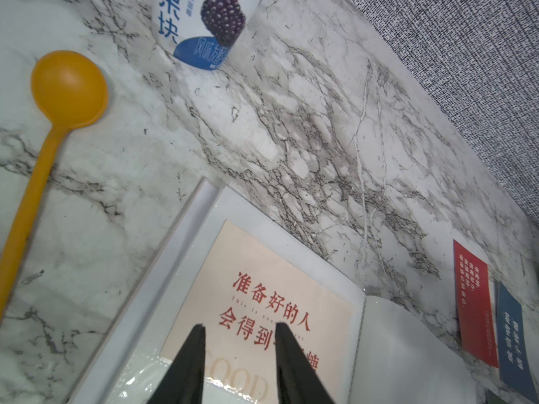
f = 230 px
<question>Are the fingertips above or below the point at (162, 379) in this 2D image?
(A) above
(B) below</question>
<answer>(A) above</answer>
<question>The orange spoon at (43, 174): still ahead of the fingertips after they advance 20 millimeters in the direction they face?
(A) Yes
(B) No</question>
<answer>(A) Yes</answer>
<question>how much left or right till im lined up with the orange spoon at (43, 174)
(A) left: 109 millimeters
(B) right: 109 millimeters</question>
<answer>(A) left: 109 millimeters</answer>
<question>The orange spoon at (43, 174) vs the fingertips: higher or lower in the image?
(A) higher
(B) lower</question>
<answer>(A) higher</answer>
